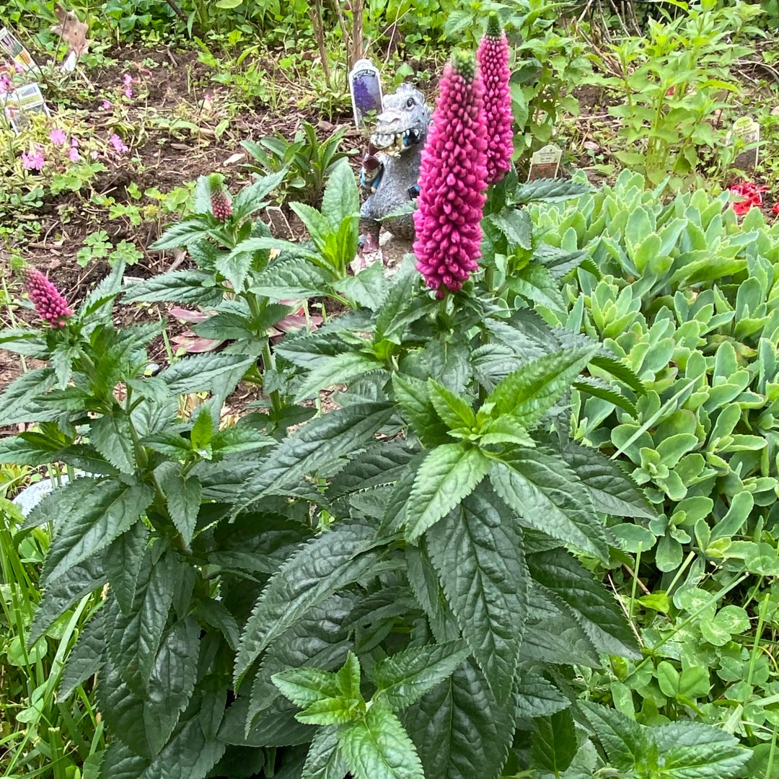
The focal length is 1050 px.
How far should the jaws open to grab the green serrated leaf at (485,583) (centimetres)? Digits only.
4.5

How far is the small pink wildflower at (47,299) located from the dragon statue head at (401,122) (centimetres)? Digits only.
61.5

Measured side to side, is the tall pink flower spike at (454,181) larger than 5 cm? Write 1 for yes and 0 for no.
0

When you look at this photo, can you tell me which of the two, the dragon statue head or the small pink wildflower at (47,299), is positioned farther away from the camera that took it?
dragon statue head

